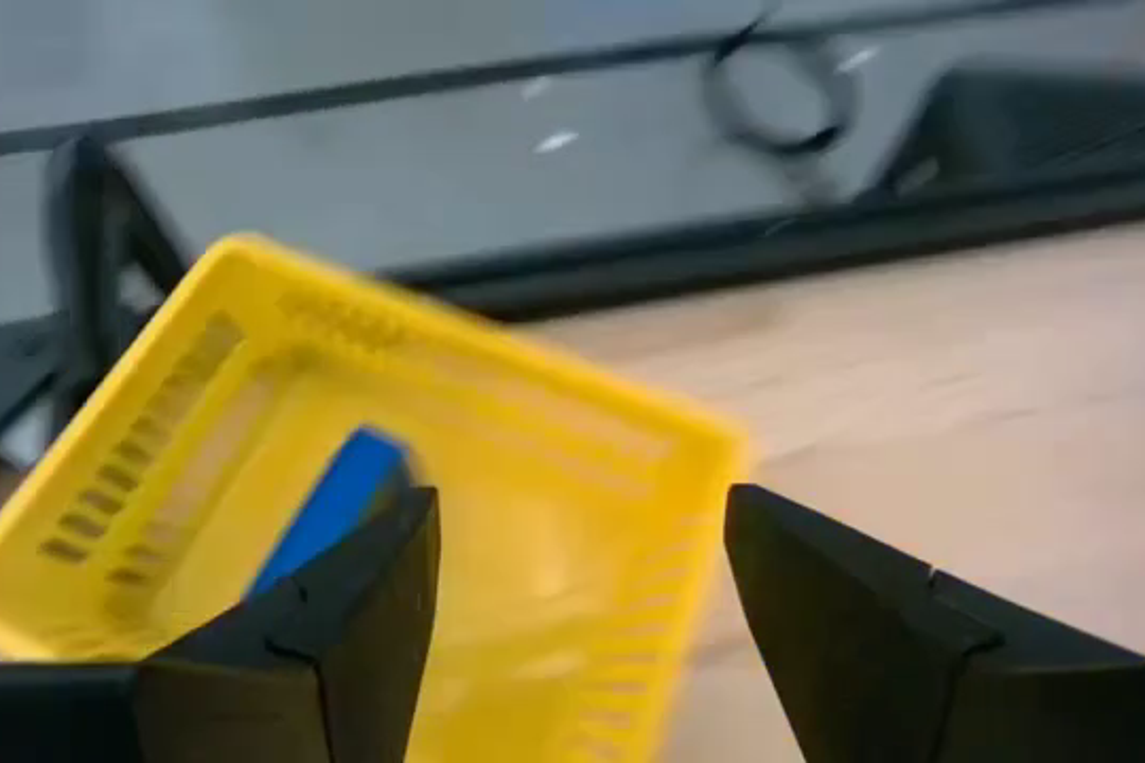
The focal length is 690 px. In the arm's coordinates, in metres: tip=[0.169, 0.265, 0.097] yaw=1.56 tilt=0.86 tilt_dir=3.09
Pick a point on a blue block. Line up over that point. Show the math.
Blue block: pixel (325, 509)
Where the gripper would land: (537, 628)
Gap right in the picture ≈ -0.059 m
Gap up in the picture ≈ 0.024 m
Picture right, in the arm's axes = (cos(yaw), sin(yaw)) = (cos(1.56), sin(1.56)) = (0.011, 1.000)
Picture up, in the arm's axes = (-sin(yaw), cos(yaw)) = (-1.000, 0.011)
Move = gap right * picture right + gap up * picture up = -0.059 * (0.011, 1.000) + 0.024 * (-1.000, 0.011) = (-0.025, -0.059) m
Goal = tip + move = (0.169, 0.265) + (-0.025, -0.059) = (0.144, 0.206) m
Distance to move = sqrt((-0.025)^2 + (-0.059)^2) = 0.064 m
Lined up before moving (within 0.02 m)? 0.064 >= 0.02, so no
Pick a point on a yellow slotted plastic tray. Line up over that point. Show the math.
Yellow slotted plastic tray: pixel (153, 454)
Where the gripper would land: (537, 628)
Gap right in the picture ≈ -0.110 m
Gap up in the picture ≈ 0.042 m
Picture right, in the arm's axes = (cos(yaw), sin(yaw)) = (cos(1.56), sin(1.56)) = (0.011, 1.000)
Picture up, in the arm's axes = (-sin(yaw), cos(yaw)) = (-1.000, 0.011)
Move = gap right * picture right + gap up * picture up = -0.110 * (0.011, 1.000) + 0.042 * (-1.000, 0.011) = (-0.043, -0.110) m
Goal = tip + move = (0.169, 0.265) + (-0.043, -0.110) = (0.126, 0.155) m
Distance to move = sqrt((-0.043)^2 + (-0.110)^2) = 0.118 m
Lined up before moving (within 0.02 m)? 0.118 >= 0.02, so no
